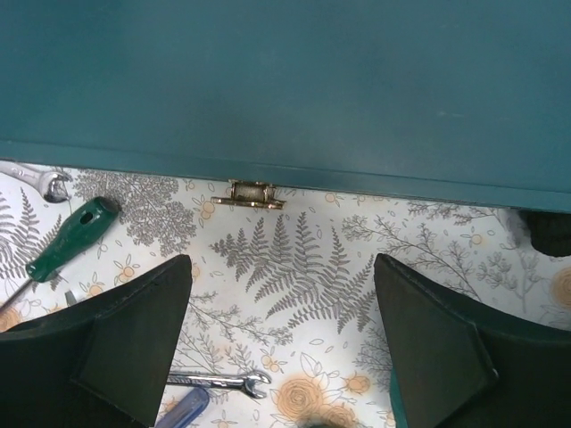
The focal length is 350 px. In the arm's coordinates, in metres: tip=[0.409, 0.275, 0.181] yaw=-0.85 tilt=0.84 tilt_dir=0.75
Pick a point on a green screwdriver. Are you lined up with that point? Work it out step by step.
Green screwdriver: pixel (87, 223)
Going straight down, the gripper lands at: (292, 234)
Offset right in the image ≈ -0.167 m
Offset up in the image ≈ 0.011 m
Image right, in the arm's axes = (cos(yaw), sin(yaw)) = (cos(-0.85), sin(-0.85)) = (0.660, -0.751)
Image up, in the arm's axes = (-sin(yaw), cos(yaw)) = (0.751, 0.660)
Move = offset right × image right + offset up × image up = -0.167 × (0.660, -0.751) + 0.011 × (0.751, 0.660) = (-0.102, 0.133) m
New position = tip + move = (0.409, 0.275) + (-0.102, 0.133) = (0.307, 0.408) m
Length of the move = √((-0.102)² + 0.133²) = 0.168 m
Lined up (within 0.02 m)? 0.168 ≥ 0.02, so no
